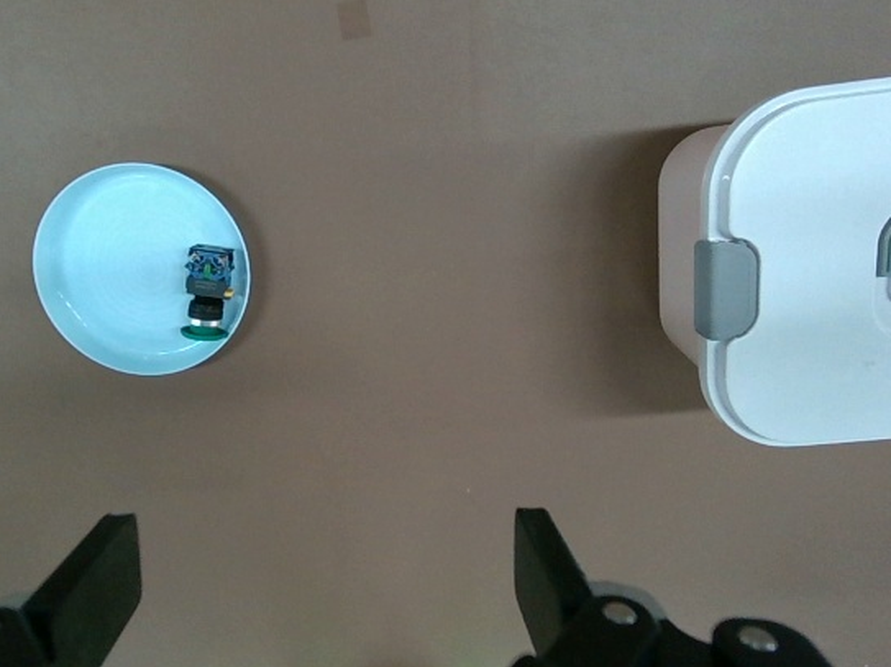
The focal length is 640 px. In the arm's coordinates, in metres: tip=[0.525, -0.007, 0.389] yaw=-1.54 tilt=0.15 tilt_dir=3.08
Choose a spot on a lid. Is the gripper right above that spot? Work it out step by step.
Lid: pixel (790, 284)
Spot straight below the gripper: (365, 247)
Gap right in the picture ≈ 0.271 m
Gap up in the picture ≈ 0.000 m
Picture right, in the arm's axes = (cos(yaw), sin(yaw)) = (cos(-1.54), sin(-1.54)) = (0.031, -1.000)
Picture up, in the arm's axes = (-sin(yaw), cos(yaw)) = (1.000, 0.031)
Move = gap right * picture right + gap up * picture up = 0.271 * (0.031, -1.000) + 0.000 * (1.000, 0.031) = (0.008, -0.271) m
Goal = tip + move = (0.525, -0.007) + (0.008, -0.271) = (0.533, -0.278) m
Length of the move = sqrt(0.008^2 + (-0.271)^2) = 0.271 m
Lined up (within 0.02 m)? 0.271 >= 0.02, so no
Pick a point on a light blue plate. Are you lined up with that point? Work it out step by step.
Light blue plate: pixel (120, 230)
Spot straight below the gripper: (365, 247)
Gap right in the picture ≈ -0.210 m
Gap up in the picture ≈ 0.019 m
Picture right, in the arm's axes = (cos(yaw), sin(yaw)) = (cos(-1.54), sin(-1.54)) = (0.031, -1.000)
Picture up, in the arm's axes = (-sin(yaw), cos(yaw)) = (1.000, 0.031)
Move = gap right * picture right + gap up * picture up = -0.210 * (0.031, -1.000) + 0.019 * (1.000, 0.031) = (0.012, 0.211) m
Goal = tip + move = (0.525, -0.007) + (0.012, 0.211) = (0.537, 0.204) m
Length of the move = sqrt(0.012^2 + 0.211^2) = 0.211 m
Lined up (within 0.02 m)? 0.211 >= 0.02, so no
